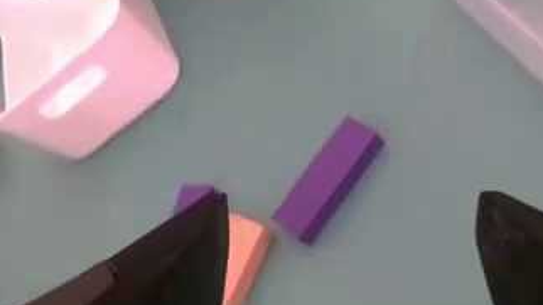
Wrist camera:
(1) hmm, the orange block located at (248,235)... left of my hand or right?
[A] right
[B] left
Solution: B
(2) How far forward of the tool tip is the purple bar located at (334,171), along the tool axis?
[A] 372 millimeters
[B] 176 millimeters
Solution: B
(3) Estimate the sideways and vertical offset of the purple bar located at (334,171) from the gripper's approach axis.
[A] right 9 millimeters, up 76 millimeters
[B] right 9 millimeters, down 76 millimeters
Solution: B
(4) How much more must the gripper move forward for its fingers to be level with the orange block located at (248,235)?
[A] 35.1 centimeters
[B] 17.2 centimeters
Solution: B
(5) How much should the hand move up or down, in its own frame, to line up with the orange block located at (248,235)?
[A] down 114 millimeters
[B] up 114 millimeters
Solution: A
